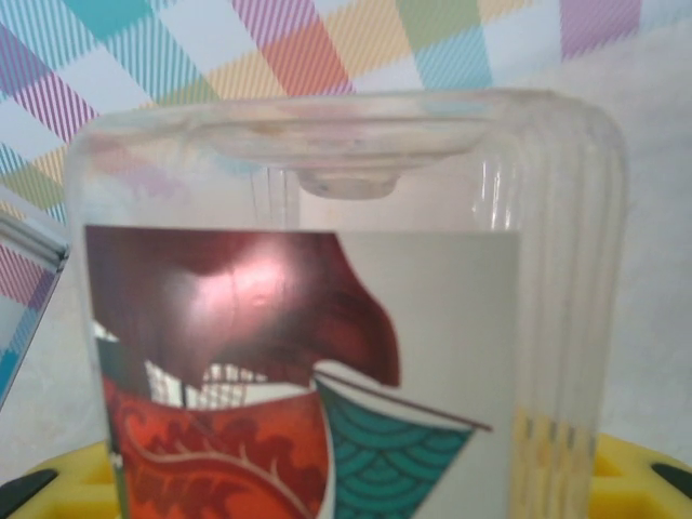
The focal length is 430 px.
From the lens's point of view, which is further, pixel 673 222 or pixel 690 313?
pixel 673 222

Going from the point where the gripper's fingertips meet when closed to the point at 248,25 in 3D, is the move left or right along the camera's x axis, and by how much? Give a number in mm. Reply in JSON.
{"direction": "left", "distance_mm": 113}

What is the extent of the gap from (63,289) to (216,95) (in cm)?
44.9

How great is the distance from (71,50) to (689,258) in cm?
70.4

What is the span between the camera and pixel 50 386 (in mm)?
610

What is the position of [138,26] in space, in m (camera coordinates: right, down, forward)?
(-0.244, -0.283, 0.507)

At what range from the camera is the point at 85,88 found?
1.875 ft

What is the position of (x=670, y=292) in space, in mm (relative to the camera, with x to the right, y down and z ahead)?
(267, 25, 340)

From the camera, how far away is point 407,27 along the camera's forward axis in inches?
20.15

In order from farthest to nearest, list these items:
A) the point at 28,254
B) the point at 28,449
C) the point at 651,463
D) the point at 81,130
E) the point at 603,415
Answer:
the point at 28,254 > the point at 81,130 > the point at 28,449 > the point at 603,415 > the point at 651,463

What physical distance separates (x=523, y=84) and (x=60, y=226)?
82.5 cm

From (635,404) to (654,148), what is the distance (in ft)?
0.841

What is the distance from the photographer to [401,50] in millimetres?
534

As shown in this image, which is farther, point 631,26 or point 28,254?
point 28,254

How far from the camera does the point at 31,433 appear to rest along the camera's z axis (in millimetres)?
573

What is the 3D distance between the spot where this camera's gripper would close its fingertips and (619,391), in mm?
315

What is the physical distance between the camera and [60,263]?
848mm

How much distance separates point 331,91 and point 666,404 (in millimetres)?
500

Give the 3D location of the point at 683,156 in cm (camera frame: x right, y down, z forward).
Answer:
(32.3, -9.9, 39.7)

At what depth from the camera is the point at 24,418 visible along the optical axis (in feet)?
1.952

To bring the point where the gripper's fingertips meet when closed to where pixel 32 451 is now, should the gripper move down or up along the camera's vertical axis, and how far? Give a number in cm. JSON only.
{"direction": "down", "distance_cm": 21.5}

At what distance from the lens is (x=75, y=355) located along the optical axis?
0.625 metres

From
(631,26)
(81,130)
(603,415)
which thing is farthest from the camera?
(81,130)

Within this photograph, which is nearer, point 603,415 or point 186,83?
point 603,415

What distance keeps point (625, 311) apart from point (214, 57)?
535 millimetres

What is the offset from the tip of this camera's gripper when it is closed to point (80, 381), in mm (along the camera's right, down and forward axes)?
(-366, 133, 496)

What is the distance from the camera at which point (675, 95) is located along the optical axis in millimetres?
435
